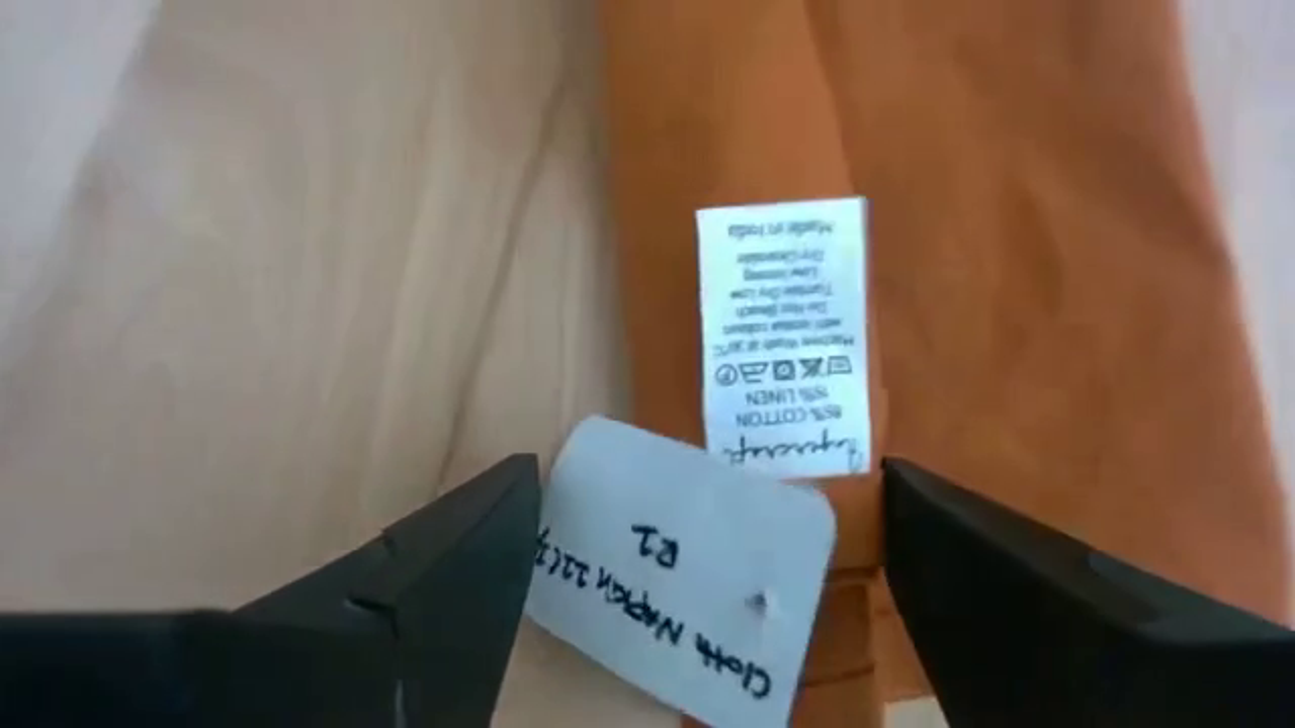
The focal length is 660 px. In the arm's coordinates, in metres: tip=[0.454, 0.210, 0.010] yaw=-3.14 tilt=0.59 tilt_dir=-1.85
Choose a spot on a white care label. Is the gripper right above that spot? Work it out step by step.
White care label: pixel (782, 332)
Going straight down, the gripper lands at: (713, 476)
Offset right in the picture: about 0.008 m
Offset up in the picture: about 0.022 m
Picture right, in the arm's axes = (cos(yaw), sin(yaw)) = (cos(-3.14), sin(-3.14)) = (-1.000, -0.002)
Picture up, in the arm's axes = (-sin(yaw), cos(yaw)) = (0.002, -1.000)
Move = offset right * picture right + offset up * picture up = 0.008 * (-1.000, -0.002) + 0.022 * (0.002, -1.000) = (-0.008, -0.022) m
Target = tip + move = (0.454, 0.210) + (-0.008, -0.022) = (0.446, 0.188) m
Length of the move = sqrt((-0.008)^2 + (-0.022)^2) = 0.023 m
Lined up (within 0.02 m)? 0.023 >= 0.02, so no
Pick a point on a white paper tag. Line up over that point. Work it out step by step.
White paper tag: pixel (688, 587)
Going straight down, the gripper lands at: (713, 476)
Offset right in the picture: about -0.007 m
Offset up in the picture: about -0.016 m
Picture right, in the arm's axes = (cos(yaw), sin(yaw)) = (cos(-3.14), sin(-3.14)) = (-1.000, -0.002)
Picture up, in the arm's axes = (-sin(yaw), cos(yaw)) = (0.002, -1.000)
Move = offset right * picture right + offset up * picture up = -0.007 * (-1.000, -0.002) + (-0.016) * (0.002, -1.000) = (0.007, 0.016) m
Target = tip + move = (0.454, 0.210) + (0.007, 0.016) = (0.461, 0.226) m
Length of the move = sqrt(0.007^2 + 0.016^2) = 0.017 m
Lined up to begin with (within 0.02 m)? 0.017 < 0.02, so yes
